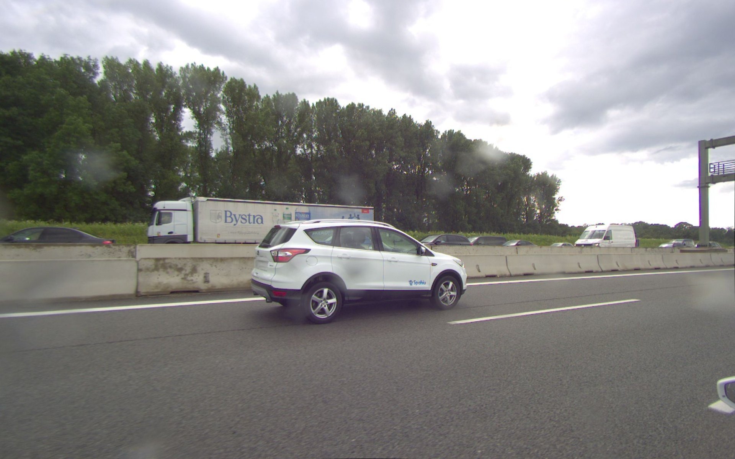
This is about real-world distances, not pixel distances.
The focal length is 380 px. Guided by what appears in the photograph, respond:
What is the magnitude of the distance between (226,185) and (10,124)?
33573 mm

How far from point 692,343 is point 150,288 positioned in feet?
24.9

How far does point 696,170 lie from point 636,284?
2305 cm

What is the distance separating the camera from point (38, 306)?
6969 millimetres

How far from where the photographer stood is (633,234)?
31058 millimetres

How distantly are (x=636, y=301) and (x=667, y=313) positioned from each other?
1.23m

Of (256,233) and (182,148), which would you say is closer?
(256,233)

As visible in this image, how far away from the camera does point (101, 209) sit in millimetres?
56958

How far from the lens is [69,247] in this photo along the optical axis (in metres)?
11.3

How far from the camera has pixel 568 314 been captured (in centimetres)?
730

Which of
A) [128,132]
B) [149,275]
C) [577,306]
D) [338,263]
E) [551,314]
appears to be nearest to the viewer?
[149,275]

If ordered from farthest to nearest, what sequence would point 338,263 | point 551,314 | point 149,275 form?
point 551,314
point 338,263
point 149,275

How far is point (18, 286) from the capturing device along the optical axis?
7360mm

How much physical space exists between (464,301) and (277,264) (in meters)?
4.38

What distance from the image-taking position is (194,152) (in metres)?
77.7

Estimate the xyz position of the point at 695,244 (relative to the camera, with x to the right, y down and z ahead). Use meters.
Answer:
(24.00, 0.84, 27.79)

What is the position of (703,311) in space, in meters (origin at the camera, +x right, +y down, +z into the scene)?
(6.84, 1.57, 7.74)

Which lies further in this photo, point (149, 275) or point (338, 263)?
point (338, 263)

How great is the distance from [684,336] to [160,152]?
81581mm

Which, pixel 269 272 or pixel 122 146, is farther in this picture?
pixel 122 146

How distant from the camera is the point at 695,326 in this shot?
6.52 m

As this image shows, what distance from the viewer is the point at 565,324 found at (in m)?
6.61

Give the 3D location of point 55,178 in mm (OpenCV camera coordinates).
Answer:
(-48762, -8103, 58381)
